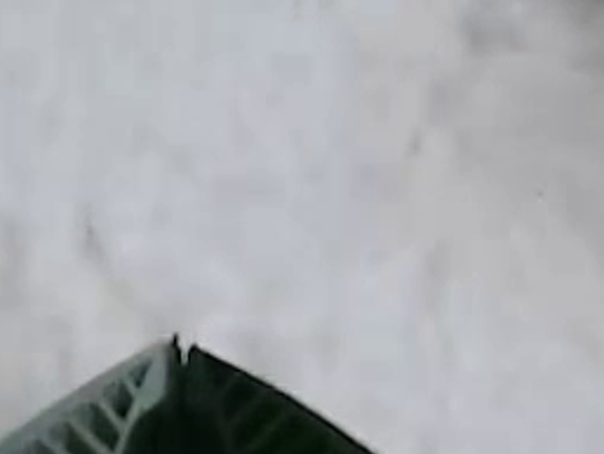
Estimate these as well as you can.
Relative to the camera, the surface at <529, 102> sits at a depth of 23.0 centimeters.
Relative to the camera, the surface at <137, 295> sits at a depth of 23.4 centimeters.
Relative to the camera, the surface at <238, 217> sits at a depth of 23.5 centimeters.
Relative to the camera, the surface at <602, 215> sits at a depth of 21.4 centimeters.
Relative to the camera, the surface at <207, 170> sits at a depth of 24.3 centimeters.
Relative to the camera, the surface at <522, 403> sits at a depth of 20.2 centimeters.
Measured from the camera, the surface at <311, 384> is 21.4 centimeters away.
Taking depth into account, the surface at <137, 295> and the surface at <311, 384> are 4.6 centimeters apart.
